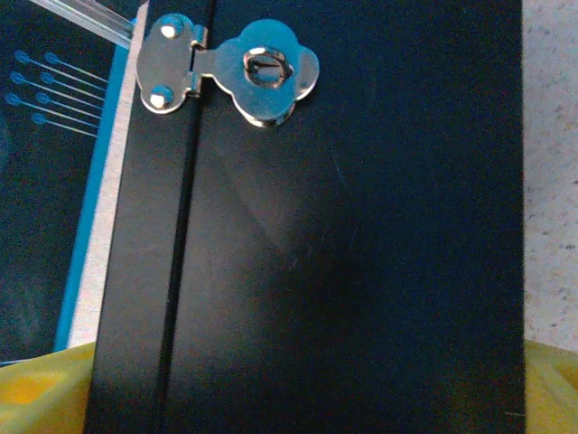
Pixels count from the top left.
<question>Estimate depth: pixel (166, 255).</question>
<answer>Around 3.1 in</answer>
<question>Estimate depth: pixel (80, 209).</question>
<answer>Around 26.8 in</answer>
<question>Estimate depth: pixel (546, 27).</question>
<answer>Around 7.5 in</answer>
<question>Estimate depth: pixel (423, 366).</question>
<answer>Around 2.8 in</answer>
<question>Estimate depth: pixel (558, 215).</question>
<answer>Around 6.9 in</answer>
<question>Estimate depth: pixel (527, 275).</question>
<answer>Around 7.1 in</answer>
